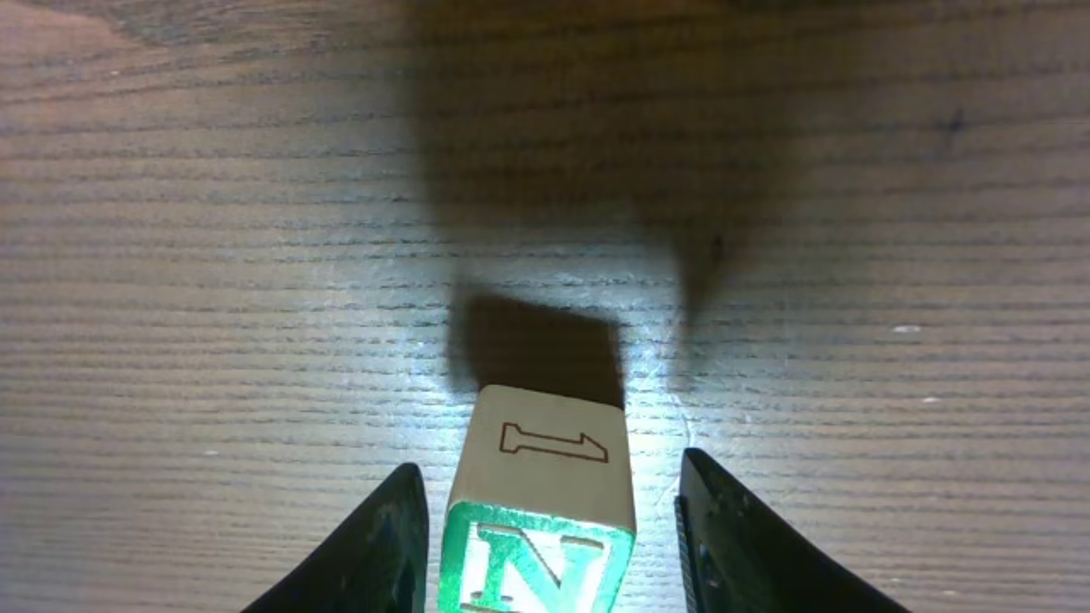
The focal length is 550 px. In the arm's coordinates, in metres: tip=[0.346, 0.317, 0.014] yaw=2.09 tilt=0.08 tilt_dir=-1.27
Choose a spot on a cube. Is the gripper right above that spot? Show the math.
Cube: pixel (539, 535)
Spot straight below the gripper: (538, 506)
Error right in the image ≈ 0.001 m
Error up in the image ≈ 0.002 m
Image right, in the arm's axes = (cos(yaw), sin(yaw)) = (cos(2.09), sin(2.09)) = (-0.496, 0.868)
Image up, in the arm's axes = (-sin(yaw), cos(yaw)) = (-0.868, -0.496)
Move = error right * image right + error up * image up = 0.001 * (-0.496, 0.868) + 0.002 * (-0.868, -0.496) = (-0.002, 0.000) m
Goal = tip + move = (0.346, 0.317) + (-0.002, 0.000) = (0.344, 0.317) m
Distance to move = sqrt((-0.002)^2 + 0.000^2) = 0.002 m
Lined up (within 0.02 m)? 0.002 < 0.02, so yes
